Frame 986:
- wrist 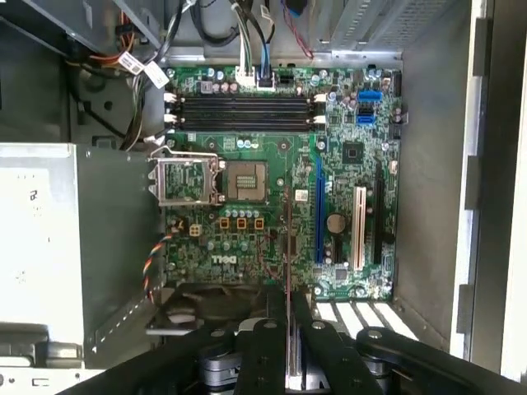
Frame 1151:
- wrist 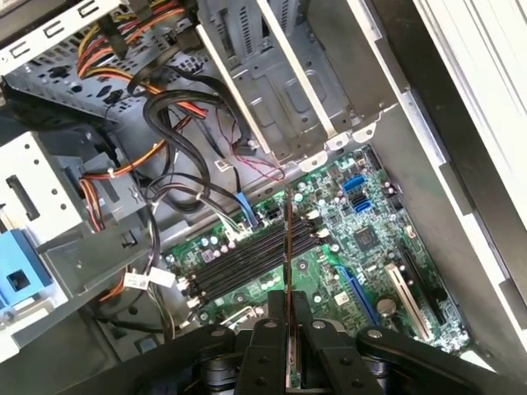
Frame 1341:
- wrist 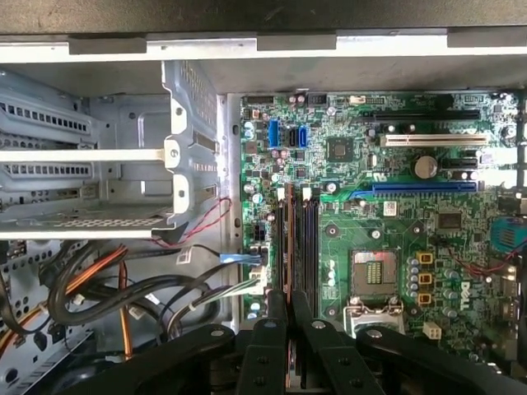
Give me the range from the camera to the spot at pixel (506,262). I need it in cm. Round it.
Approximately 27 cm.
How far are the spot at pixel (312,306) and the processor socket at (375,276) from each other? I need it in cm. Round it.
Approximately 6 cm.
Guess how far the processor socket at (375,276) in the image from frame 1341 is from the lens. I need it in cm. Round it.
Approximately 29 cm.
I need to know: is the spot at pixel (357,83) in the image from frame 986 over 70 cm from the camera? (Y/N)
N.
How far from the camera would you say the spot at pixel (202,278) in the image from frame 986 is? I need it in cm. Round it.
Approximately 35 cm.
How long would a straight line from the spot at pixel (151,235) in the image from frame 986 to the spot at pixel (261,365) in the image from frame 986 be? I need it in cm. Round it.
Approximately 27 cm.
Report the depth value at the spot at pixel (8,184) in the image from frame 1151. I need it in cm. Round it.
Approximately 19 cm.
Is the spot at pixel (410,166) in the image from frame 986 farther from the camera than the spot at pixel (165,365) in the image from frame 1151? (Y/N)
Y.
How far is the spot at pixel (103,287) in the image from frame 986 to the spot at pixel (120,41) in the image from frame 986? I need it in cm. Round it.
Approximately 24 cm.
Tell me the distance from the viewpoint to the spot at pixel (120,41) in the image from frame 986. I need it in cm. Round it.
Approximately 32 cm.
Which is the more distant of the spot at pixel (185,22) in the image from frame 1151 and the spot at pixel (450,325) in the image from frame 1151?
The spot at pixel (450,325) in the image from frame 1151.
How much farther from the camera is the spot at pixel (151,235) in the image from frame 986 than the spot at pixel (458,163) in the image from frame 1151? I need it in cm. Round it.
16 cm.
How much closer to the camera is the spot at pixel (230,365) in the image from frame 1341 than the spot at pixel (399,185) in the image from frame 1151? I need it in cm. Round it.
21 cm.
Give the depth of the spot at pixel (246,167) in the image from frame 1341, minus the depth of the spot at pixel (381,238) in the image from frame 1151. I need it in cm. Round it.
-5 cm.
